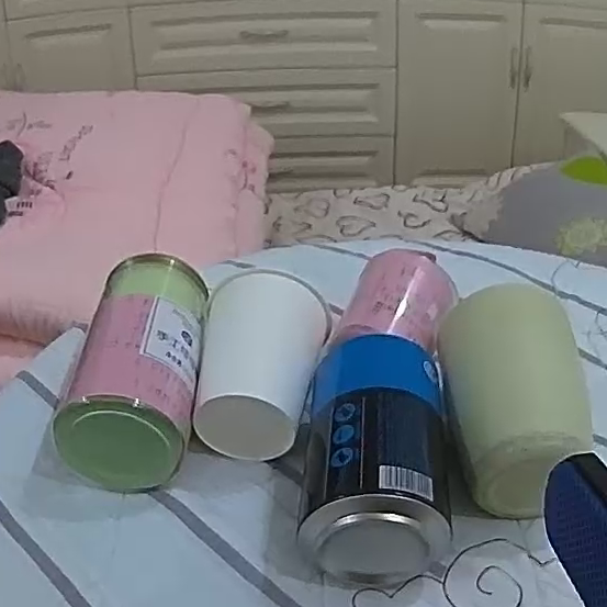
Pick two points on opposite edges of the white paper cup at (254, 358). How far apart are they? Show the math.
Real span: about 10.6 cm
Endpoints: (224, 454), (283, 272)
Span in pixels = sqrt((283 - 224)^2 + (454 - 272)^2) = 191 px
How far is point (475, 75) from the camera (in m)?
1.980
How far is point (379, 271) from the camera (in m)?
0.391
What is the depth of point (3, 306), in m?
0.835
